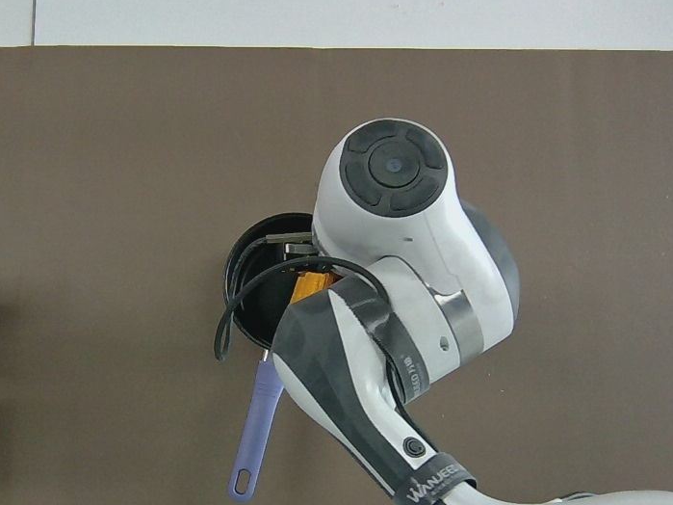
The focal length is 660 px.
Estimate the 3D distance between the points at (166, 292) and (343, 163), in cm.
49.0
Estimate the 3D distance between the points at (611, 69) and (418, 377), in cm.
67.3
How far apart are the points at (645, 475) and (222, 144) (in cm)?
69.6
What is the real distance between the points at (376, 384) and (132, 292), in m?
0.518
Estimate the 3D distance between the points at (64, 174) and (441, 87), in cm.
52.0
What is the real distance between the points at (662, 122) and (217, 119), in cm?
59.8
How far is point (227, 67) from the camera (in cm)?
88.9
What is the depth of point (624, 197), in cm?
87.7
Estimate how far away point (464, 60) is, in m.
0.892
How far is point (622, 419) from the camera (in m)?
0.843
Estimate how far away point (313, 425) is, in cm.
84.6
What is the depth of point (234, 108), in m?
0.887
